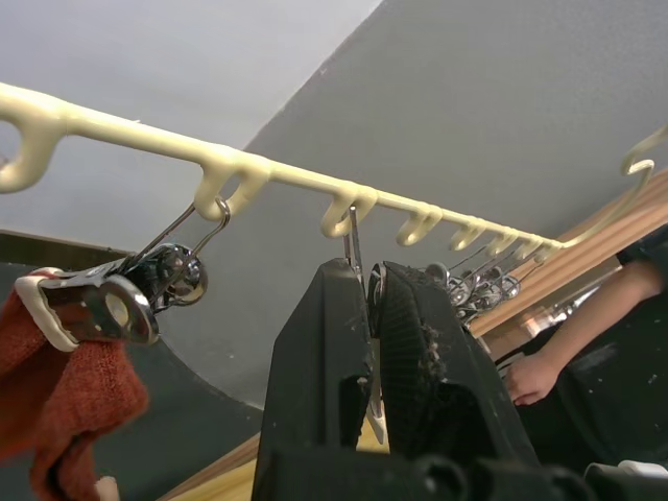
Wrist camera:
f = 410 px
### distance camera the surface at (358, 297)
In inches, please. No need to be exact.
Around 3 in.

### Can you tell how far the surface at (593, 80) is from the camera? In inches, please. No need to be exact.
Somewhere near 19 in.

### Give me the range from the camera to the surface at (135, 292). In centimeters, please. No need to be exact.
12 cm from the camera.

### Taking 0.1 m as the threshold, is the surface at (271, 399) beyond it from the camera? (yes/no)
no

